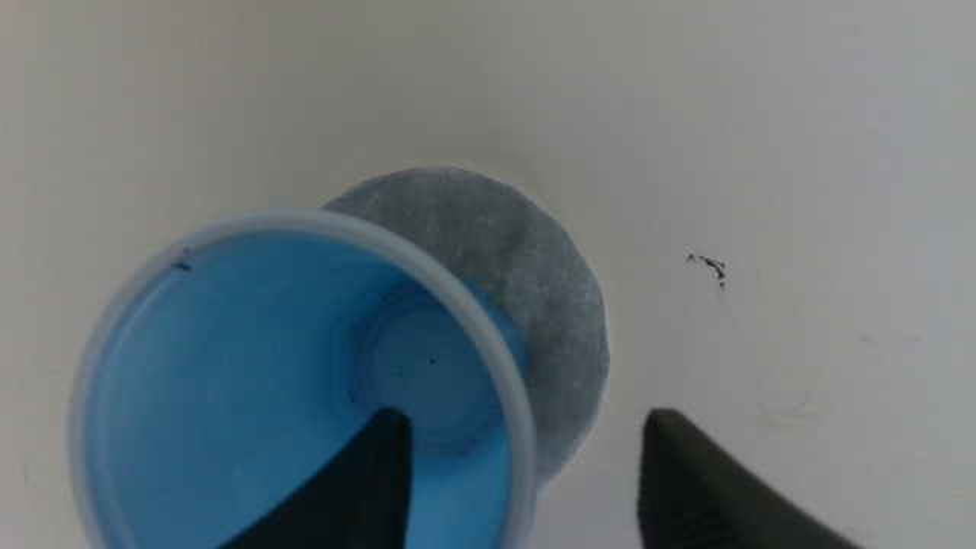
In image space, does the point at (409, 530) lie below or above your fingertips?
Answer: below
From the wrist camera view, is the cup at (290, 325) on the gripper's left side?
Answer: yes
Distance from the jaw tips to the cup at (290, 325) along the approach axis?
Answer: 2.0 inches
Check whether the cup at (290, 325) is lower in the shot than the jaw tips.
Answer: no
